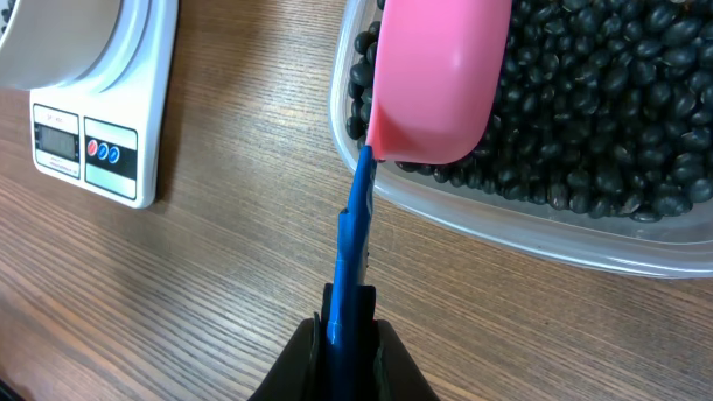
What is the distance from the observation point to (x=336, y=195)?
23.7cm

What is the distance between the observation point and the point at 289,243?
252mm

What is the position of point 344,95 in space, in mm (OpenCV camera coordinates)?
(-5, -42, 152)

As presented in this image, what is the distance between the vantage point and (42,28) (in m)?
0.204

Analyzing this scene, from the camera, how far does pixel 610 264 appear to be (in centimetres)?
12.2

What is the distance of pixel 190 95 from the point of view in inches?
11.07

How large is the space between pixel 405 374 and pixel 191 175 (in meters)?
0.260

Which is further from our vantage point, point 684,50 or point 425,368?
point 425,368

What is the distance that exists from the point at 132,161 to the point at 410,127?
0.788 ft

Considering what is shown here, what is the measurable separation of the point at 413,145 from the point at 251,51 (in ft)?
0.576

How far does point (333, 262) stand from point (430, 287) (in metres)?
0.062

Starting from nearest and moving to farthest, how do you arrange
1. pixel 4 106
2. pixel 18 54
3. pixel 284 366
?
pixel 284 366 < pixel 18 54 < pixel 4 106

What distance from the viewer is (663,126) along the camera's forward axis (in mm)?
150

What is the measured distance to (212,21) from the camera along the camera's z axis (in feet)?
0.882

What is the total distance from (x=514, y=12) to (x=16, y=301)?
0.524 metres

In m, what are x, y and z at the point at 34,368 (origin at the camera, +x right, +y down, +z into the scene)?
(-0.338, 0.177, 0.386)

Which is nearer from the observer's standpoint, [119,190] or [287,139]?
[287,139]

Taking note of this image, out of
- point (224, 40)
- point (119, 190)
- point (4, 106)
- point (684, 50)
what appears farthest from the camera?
point (4, 106)

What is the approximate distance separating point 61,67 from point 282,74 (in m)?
0.141

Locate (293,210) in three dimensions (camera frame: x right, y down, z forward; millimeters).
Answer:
(-42, 7, 250)

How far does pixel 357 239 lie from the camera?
94mm

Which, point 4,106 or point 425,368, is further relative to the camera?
point 4,106

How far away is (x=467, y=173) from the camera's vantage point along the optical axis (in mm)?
165
